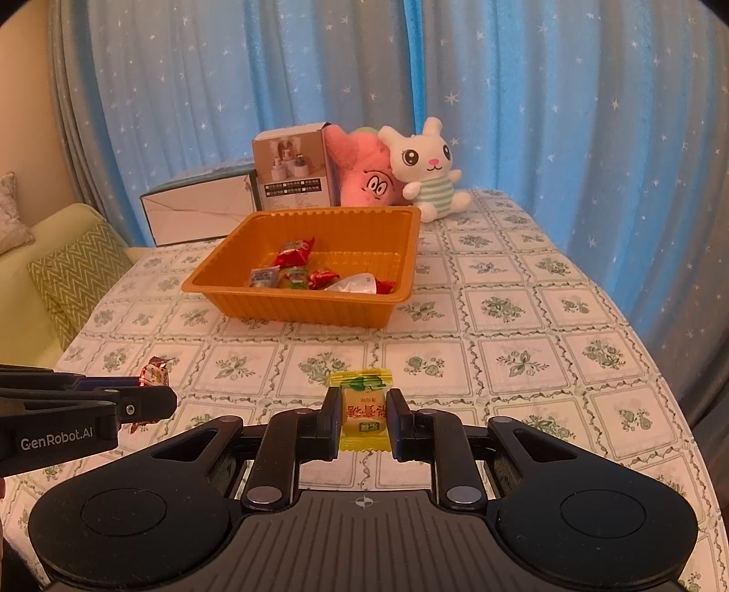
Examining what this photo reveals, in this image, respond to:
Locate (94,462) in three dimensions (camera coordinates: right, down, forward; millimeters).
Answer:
(-282, 154, 247)

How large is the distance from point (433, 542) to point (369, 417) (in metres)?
0.091

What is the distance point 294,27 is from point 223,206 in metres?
0.526

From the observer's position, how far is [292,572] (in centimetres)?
3.8

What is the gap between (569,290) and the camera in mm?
399

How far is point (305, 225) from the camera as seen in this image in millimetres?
507

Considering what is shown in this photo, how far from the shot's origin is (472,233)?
545 mm

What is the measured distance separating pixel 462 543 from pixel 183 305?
1.653ft

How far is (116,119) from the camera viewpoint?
901 millimetres

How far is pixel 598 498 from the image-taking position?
4.7 cm

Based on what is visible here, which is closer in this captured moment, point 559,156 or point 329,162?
point 329,162

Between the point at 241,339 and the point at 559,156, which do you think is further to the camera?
the point at 559,156

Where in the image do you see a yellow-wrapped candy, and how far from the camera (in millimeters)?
[361, 409], 138 millimeters

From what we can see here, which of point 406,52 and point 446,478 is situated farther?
point 406,52

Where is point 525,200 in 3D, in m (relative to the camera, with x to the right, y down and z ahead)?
(0.414, -0.295, 0.771)

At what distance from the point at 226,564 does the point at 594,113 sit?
3.040 feet

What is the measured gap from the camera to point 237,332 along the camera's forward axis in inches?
15.72

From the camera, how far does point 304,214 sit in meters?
0.499
